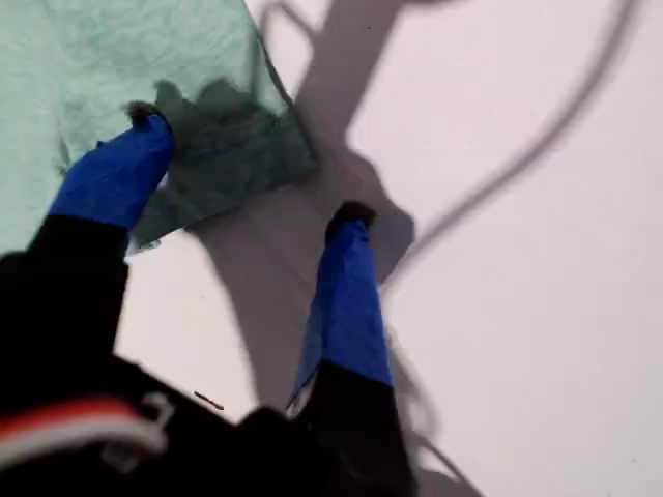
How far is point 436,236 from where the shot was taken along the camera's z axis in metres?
0.168

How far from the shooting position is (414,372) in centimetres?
19.2

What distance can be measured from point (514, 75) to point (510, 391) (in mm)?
110

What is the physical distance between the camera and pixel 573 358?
0.566 ft

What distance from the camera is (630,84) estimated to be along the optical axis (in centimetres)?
13.3

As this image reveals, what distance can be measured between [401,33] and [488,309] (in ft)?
0.304

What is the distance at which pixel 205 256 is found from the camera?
0.667 ft

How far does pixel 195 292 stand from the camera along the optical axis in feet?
0.699

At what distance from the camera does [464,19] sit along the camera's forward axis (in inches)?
5.45

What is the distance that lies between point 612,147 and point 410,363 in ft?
0.326

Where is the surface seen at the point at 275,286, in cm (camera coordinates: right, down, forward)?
(-2.1, 1.5, 19.9)

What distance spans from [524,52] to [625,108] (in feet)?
0.100

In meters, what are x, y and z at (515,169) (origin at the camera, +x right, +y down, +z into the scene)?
(0.055, -0.024, 0.151)

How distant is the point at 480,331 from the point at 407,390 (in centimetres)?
4.0

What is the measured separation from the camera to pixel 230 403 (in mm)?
236

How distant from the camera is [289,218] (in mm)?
184

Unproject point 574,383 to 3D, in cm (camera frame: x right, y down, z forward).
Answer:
(8.5, 4.7, 17.6)

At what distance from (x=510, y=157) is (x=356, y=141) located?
0.047 meters
